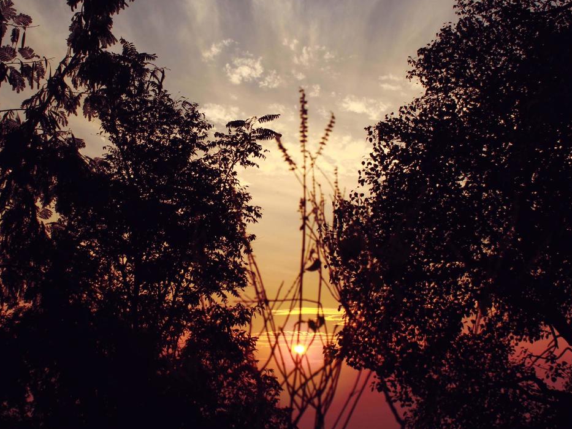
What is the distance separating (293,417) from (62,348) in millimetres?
10149

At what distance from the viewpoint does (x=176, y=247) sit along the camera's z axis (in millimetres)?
15510

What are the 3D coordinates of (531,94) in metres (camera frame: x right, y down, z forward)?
(5.45, -2.70, 11.19)

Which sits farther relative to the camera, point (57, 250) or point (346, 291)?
point (57, 250)

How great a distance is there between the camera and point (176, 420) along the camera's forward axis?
13.0m

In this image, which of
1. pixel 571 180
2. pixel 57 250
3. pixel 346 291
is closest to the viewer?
pixel 346 291

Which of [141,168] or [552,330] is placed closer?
[552,330]

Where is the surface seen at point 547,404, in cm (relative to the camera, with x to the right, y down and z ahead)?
(684, 503, 1337)

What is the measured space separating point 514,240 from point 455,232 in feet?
4.17

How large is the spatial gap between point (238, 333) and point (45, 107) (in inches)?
373

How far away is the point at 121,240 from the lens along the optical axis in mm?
15395

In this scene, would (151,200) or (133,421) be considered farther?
(151,200)

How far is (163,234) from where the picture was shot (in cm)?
1545

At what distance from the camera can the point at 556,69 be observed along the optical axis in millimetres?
10859

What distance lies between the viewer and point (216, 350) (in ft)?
47.8

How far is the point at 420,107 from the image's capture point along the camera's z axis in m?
13.5

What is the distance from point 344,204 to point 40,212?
1347 centimetres

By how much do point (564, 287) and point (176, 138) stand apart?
12.5 m

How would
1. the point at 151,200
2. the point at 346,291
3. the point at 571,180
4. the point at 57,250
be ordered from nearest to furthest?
the point at 346,291
the point at 571,180
the point at 57,250
the point at 151,200

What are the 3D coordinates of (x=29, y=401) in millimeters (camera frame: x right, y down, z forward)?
(-6950, 5048, 12386)

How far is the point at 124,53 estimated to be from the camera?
15.2 meters

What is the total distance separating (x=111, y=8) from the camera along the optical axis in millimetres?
14278

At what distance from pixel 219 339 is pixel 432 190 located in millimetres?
7197
